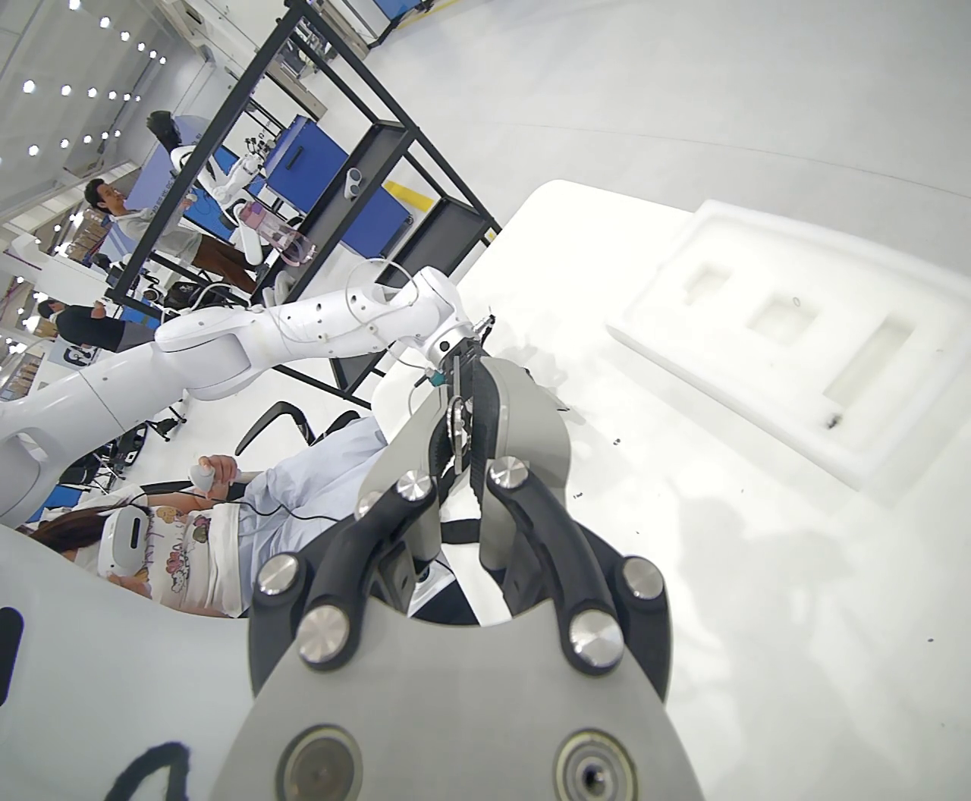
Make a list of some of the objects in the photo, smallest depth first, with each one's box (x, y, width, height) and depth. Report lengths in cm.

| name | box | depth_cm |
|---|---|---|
| white foam tray | [607, 201, 364, 287] | 32.5 |
| white VR headset | [98, 506, 51, 71] | 64.3 |
| black chair | [143, 401, 217, 100] | 105.6 |
| clear plastic bottle | [237, 200, 79, 67] | 106.5 |
| black metal shelf rack | [108, 0, 393, 408] | 127.0 |
| blue cabinet | [265, 116, 144, 142] | 184.1 |

